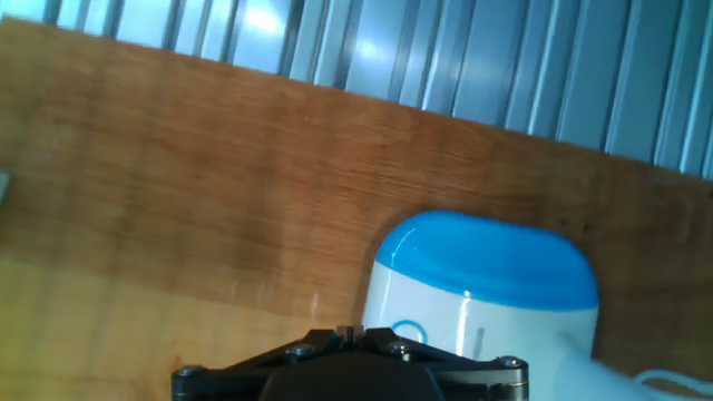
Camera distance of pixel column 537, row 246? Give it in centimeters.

33.2 cm

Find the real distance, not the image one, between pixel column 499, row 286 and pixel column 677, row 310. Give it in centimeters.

14.3 cm

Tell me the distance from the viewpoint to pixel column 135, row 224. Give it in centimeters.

32.8 cm

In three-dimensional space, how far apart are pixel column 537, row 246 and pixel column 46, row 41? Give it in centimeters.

34.3 cm

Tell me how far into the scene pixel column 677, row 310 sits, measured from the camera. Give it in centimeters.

35.9 cm

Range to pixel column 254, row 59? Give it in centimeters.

33.3 cm

